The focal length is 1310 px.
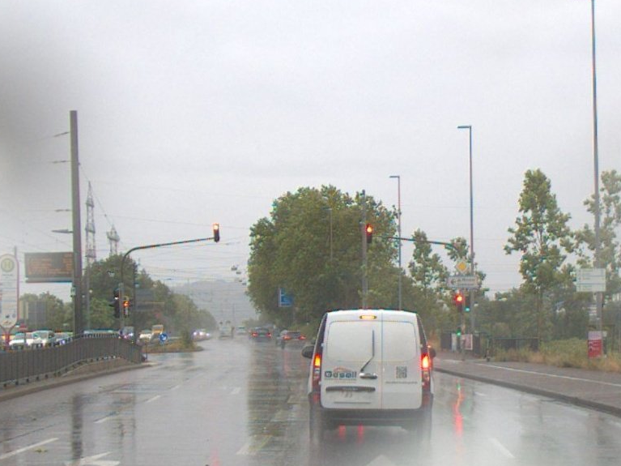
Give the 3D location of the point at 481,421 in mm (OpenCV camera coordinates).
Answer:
(8712, 9145, 65829)

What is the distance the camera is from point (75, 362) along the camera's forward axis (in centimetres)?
4182

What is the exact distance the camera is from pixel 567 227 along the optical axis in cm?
5969

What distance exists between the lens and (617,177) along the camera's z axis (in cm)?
4970

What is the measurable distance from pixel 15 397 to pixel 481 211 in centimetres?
4079

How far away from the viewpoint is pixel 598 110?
44.4 m

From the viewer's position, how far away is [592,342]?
144ft

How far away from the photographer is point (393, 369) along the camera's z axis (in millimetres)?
17587

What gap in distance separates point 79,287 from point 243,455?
27.9m

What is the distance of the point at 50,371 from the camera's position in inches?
1453

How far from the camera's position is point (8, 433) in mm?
32900

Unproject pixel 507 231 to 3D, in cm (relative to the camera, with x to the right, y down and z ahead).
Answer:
(907, -7, 5989)

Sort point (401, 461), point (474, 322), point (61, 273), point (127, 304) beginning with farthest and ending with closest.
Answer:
point (474, 322), point (127, 304), point (61, 273), point (401, 461)

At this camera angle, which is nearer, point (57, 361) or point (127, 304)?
point (57, 361)

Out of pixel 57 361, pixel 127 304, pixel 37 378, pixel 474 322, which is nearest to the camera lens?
pixel 37 378

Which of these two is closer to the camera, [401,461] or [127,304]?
[401,461]

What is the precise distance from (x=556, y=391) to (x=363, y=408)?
14450mm

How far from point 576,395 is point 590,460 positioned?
1566 centimetres

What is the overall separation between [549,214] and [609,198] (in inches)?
435

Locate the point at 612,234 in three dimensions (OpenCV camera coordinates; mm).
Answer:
(11367, 32, 48782)

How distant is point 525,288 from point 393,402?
43598 millimetres

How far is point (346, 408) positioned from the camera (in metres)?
17.5

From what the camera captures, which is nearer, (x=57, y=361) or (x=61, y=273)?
(x=57, y=361)
